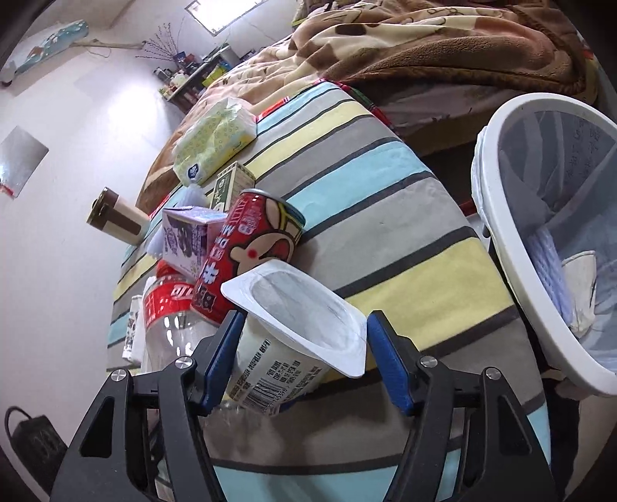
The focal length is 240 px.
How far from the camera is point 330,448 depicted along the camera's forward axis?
0.097 m

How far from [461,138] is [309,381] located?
0.478 meters

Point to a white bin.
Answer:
(513,270)

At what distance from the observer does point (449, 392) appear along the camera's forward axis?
0.054 m

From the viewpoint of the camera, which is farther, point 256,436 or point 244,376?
point 256,436

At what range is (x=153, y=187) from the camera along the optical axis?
0.570 meters

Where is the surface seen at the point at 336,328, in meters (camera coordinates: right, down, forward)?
(0.015, 0.032, 0.102)

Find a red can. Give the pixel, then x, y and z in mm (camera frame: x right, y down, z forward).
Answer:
(251, 247), at (-29, -5, 133)

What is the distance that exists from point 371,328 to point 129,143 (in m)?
1.920

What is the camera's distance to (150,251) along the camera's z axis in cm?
27.0

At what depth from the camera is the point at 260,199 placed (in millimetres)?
135

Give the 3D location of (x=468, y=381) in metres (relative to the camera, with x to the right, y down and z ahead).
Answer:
(0.059, 0.044, 0.060)

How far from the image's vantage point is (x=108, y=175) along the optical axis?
1.062 meters

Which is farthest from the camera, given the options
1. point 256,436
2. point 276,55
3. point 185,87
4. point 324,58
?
point 185,87

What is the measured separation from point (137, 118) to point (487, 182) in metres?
2.165

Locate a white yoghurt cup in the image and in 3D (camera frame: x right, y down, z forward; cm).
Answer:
[301, 309], at (-0.1, 2.3, 10.3)

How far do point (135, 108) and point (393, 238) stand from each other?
2.205 metres

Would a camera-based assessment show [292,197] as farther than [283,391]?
Yes

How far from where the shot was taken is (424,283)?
0.364 ft

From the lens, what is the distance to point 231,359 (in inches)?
3.50
